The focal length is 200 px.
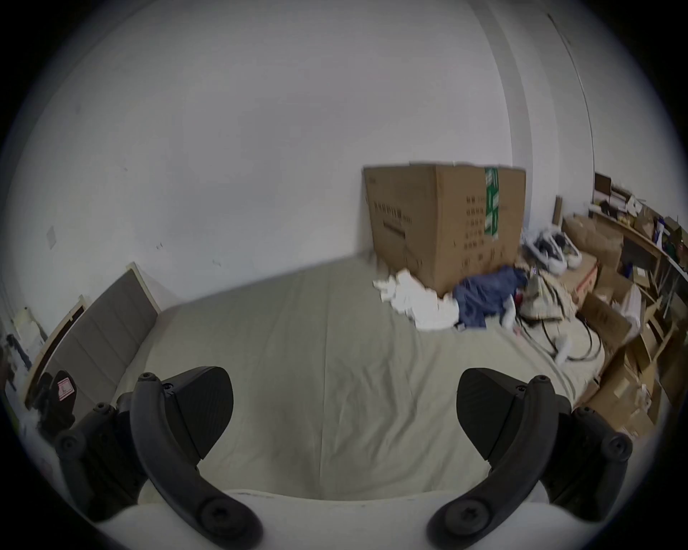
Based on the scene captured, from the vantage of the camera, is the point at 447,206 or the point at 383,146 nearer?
the point at 447,206

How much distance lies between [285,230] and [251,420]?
35.63 inches

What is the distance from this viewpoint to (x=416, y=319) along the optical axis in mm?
624

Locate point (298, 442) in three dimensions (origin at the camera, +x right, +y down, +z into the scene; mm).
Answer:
(-104, 384, 361)

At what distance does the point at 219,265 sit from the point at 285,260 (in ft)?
1.28

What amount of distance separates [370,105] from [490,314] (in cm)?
114.6

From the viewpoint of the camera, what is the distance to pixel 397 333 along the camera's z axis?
0.61 meters

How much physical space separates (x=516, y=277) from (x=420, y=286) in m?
0.43

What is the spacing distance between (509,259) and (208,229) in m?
1.51

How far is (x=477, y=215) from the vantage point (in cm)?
57.9

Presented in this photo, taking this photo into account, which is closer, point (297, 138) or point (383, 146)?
point (297, 138)

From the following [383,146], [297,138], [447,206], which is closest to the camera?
[447,206]

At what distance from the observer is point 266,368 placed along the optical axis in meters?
0.56

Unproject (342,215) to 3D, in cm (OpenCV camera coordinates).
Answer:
(-0.6, -33.9, 110.3)

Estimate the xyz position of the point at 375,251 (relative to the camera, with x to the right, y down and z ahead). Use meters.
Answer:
(0.191, -0.147, 1.215)

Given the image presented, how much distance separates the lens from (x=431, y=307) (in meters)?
0.64

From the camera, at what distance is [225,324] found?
78.6cm

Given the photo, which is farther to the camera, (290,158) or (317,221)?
(317,221)

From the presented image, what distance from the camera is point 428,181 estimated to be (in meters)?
0.54

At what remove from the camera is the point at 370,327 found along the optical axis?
662 mm

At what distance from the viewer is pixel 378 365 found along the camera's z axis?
52.8 cm

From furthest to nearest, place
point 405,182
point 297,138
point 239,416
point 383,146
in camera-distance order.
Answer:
point 383,146, point 297,138, point 405,182, point 239,416

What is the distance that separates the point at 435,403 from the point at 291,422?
1.154ft
